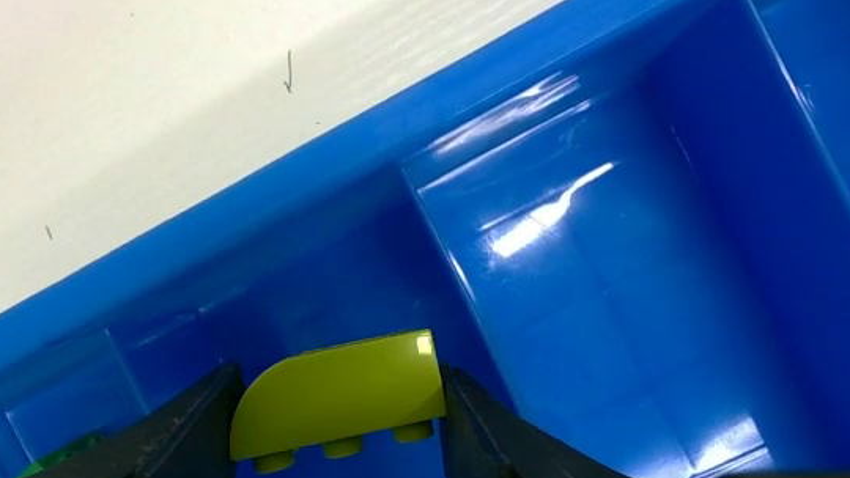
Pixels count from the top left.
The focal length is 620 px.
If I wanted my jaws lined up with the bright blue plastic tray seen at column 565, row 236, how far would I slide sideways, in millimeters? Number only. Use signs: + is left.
-69

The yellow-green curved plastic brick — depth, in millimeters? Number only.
136

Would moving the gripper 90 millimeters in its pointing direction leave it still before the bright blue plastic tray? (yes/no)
no

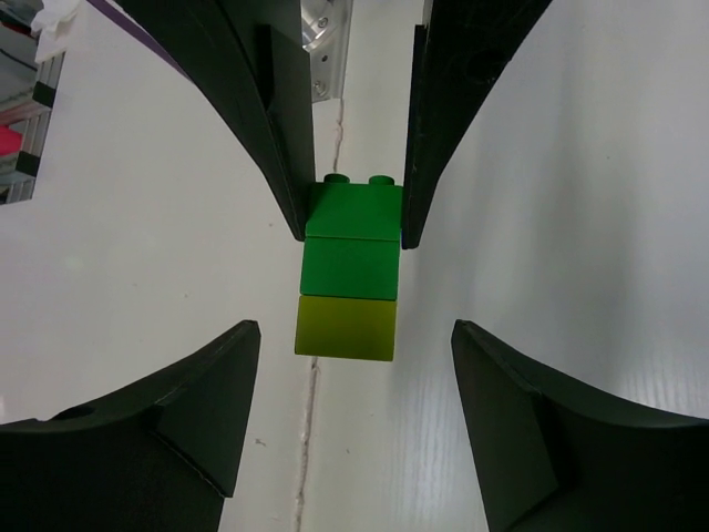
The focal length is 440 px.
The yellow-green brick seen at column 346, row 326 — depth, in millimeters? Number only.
139

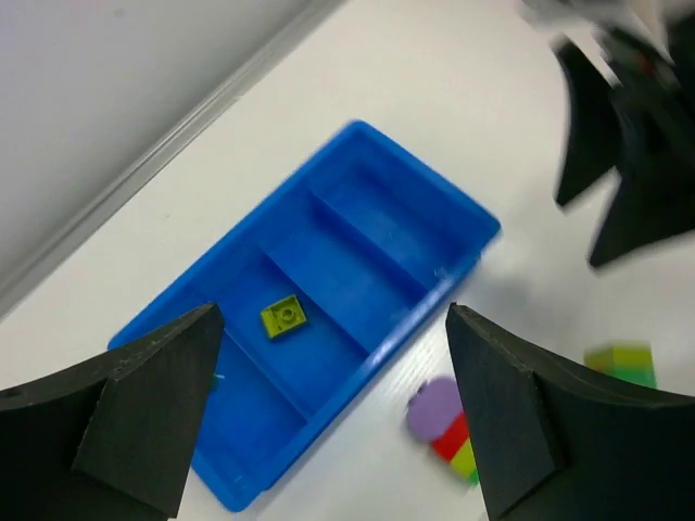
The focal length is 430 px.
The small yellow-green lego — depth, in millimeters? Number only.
457

